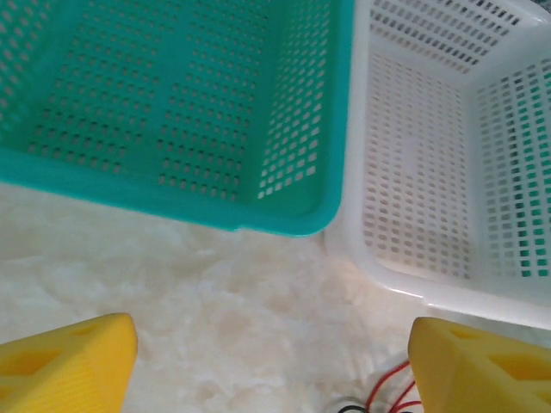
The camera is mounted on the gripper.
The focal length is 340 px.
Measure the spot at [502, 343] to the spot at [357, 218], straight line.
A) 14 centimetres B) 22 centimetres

A

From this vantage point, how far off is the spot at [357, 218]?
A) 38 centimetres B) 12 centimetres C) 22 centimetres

C

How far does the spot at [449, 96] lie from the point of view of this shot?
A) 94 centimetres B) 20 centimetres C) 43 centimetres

C

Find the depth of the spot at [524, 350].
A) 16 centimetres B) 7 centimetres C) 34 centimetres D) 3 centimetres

B

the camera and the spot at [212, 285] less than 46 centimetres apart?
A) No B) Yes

B

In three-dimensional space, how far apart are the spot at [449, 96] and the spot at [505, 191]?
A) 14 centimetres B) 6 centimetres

A

